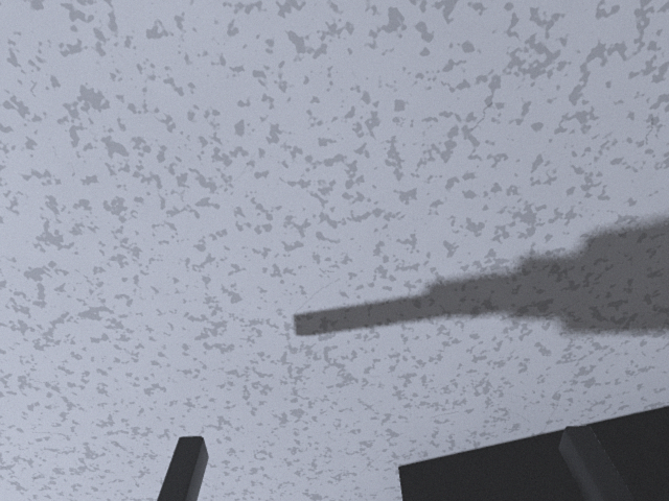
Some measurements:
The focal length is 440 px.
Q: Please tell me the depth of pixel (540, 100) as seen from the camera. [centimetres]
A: Estimated at 12.2 cm.
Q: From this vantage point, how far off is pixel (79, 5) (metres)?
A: About 0.110 m.
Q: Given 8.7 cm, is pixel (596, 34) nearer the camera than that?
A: no
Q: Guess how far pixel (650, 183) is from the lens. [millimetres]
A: About 134 mm from the camera.
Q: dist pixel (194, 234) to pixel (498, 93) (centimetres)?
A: About 10.1 cm apart.
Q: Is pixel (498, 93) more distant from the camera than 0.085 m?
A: yes
